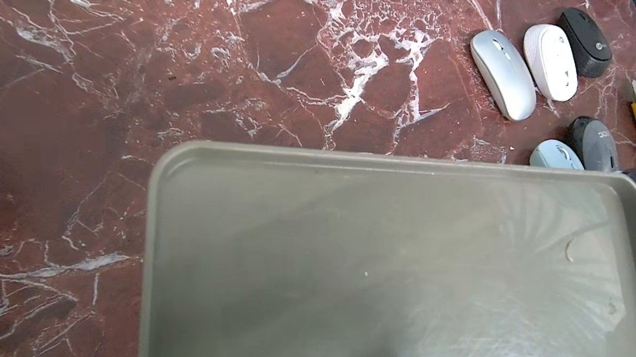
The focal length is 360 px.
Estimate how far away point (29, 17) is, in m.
0.300
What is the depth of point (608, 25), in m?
0.553
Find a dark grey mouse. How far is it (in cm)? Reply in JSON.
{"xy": [591, 138], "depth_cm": 44.1}
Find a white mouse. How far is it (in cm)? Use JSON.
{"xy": [548, 48], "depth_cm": 45.3}
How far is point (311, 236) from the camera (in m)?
0.126
